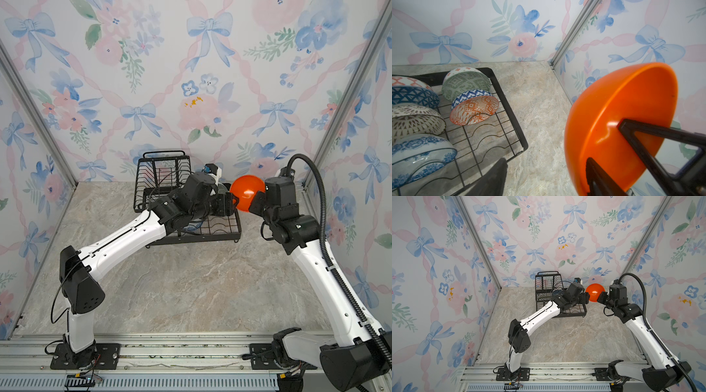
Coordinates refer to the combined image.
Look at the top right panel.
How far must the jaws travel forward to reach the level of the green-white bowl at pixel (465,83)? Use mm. 278 mm
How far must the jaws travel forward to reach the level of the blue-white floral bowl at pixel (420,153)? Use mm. 68 mm
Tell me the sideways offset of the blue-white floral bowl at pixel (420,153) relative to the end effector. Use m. 0.207 m to the left
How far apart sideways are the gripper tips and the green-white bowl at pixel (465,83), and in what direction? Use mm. 255 mm to the left
